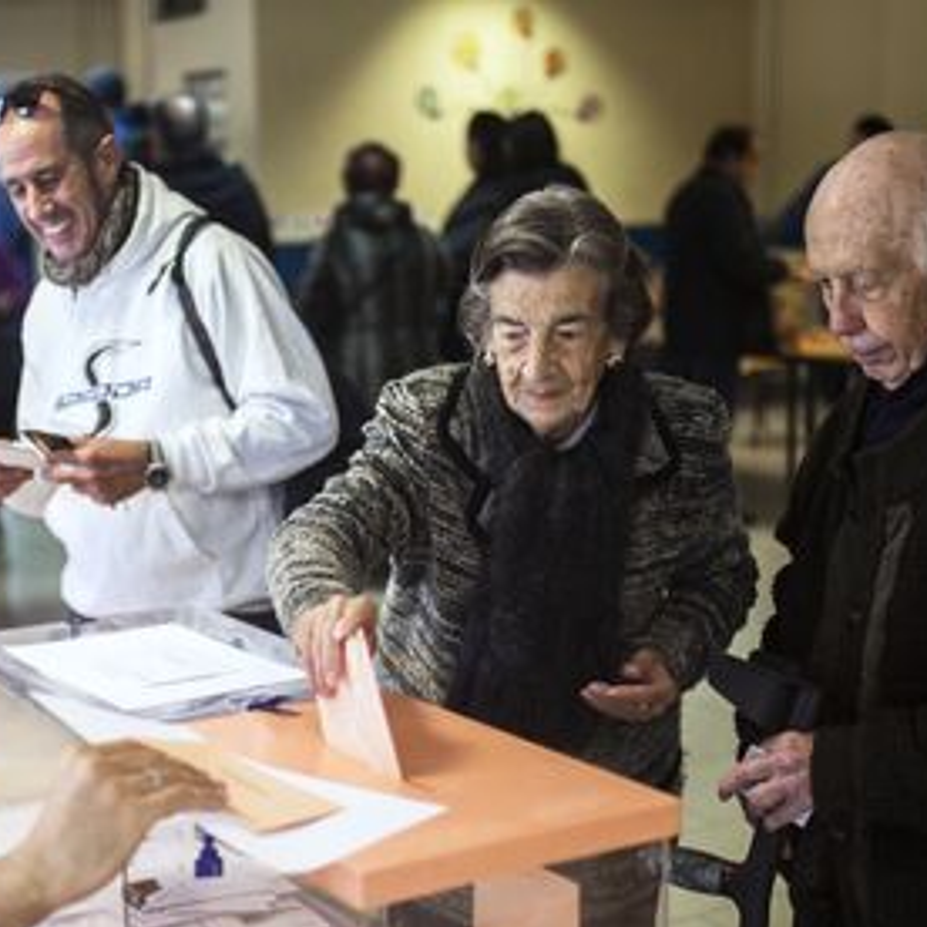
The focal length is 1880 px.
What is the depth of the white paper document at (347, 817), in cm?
156.6
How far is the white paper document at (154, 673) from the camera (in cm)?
202.5
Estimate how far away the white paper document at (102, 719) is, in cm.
185.1
